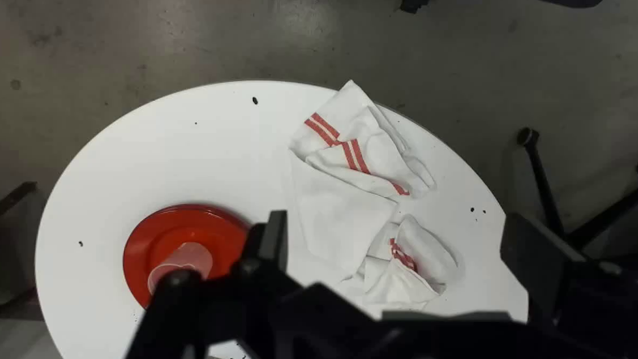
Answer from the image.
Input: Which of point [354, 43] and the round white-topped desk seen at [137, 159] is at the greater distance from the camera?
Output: Point [354, 43]
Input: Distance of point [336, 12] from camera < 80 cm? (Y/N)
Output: N
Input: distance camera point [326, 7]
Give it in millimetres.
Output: 1186 mm
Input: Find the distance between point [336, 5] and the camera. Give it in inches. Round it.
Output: 47 in
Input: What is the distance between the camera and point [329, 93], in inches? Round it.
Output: 23 in
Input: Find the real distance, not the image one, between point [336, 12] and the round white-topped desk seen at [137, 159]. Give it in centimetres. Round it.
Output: 80 cm
